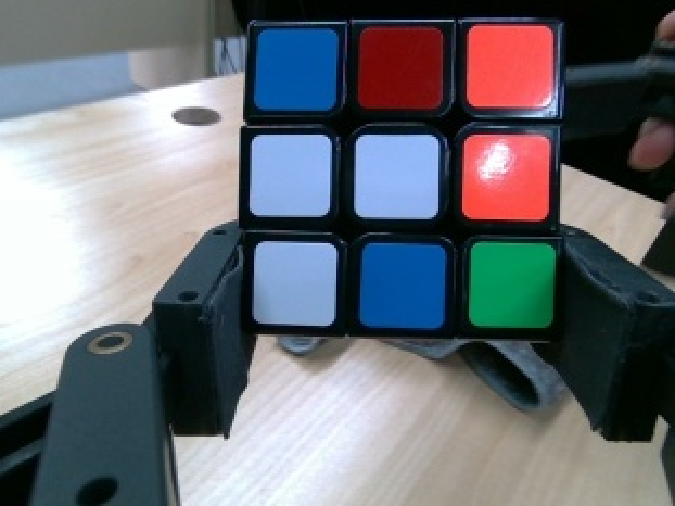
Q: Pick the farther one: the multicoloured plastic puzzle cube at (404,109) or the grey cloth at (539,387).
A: the grey cloth
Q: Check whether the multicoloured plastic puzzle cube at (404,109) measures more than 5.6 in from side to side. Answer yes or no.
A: no
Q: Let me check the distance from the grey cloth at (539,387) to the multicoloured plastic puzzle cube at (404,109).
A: 7.6 in
